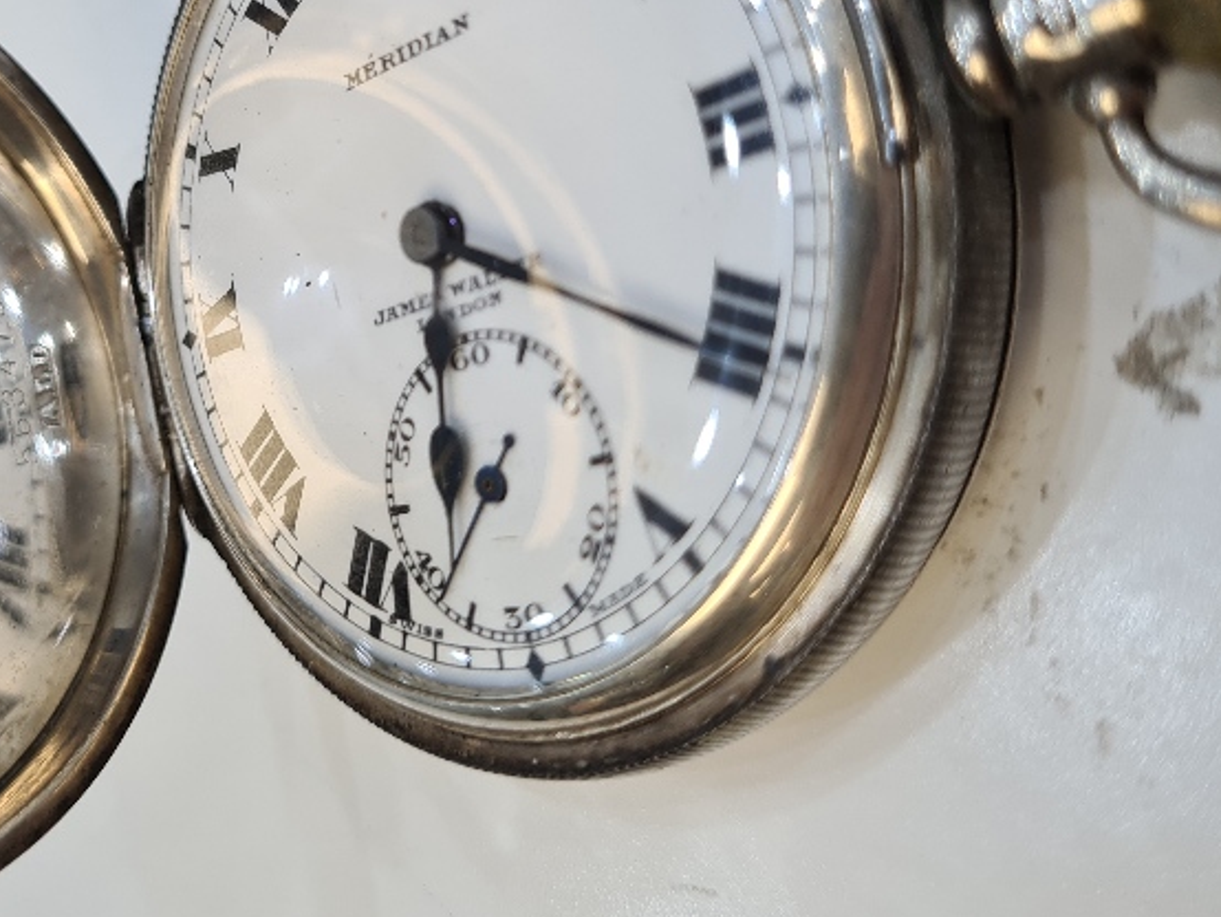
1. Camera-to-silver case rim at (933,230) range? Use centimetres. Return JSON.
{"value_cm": 11.6}
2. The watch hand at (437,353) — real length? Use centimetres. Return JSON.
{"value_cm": 1.7}
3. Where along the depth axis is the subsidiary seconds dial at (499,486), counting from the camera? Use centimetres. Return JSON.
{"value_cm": 12.7}
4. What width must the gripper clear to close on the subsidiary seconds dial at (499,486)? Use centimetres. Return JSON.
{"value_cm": 1.5}
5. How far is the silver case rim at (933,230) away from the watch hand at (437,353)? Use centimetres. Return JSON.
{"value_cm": 2.6}
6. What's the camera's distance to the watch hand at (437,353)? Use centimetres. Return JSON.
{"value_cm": 13.0}
